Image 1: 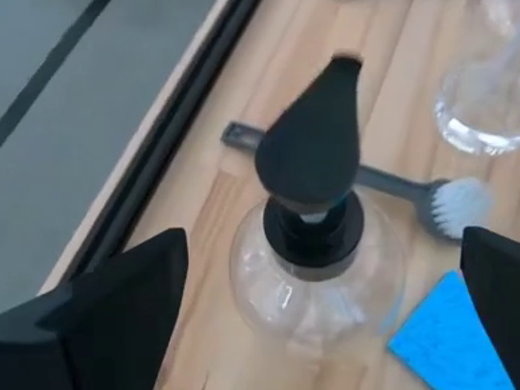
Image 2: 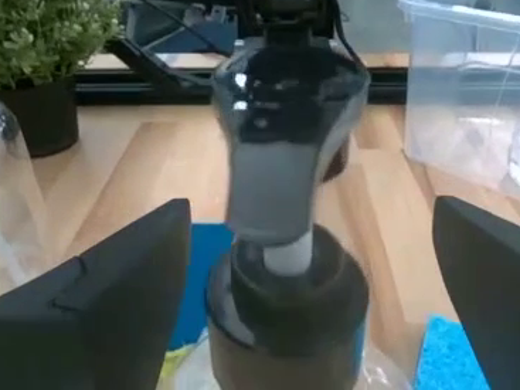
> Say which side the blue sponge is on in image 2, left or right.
Right.
